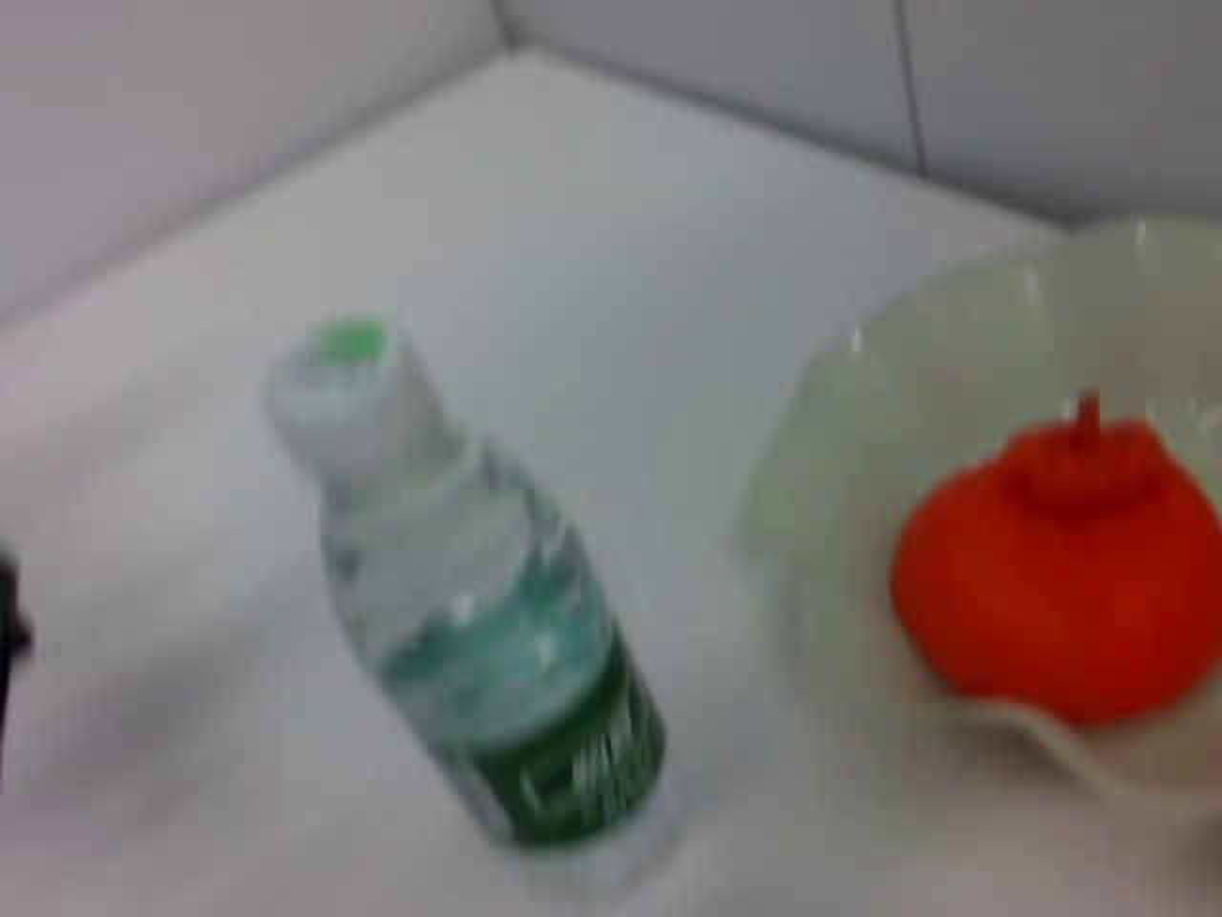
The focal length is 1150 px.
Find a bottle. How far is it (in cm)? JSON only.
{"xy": [468, 600], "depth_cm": 25.2}
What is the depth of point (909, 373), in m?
0.386
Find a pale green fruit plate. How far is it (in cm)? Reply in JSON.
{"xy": [986, 352], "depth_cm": 39.1}
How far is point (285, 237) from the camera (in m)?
0.710
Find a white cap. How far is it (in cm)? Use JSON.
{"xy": [354, 409], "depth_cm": 22.1}
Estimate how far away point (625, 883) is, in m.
0.321
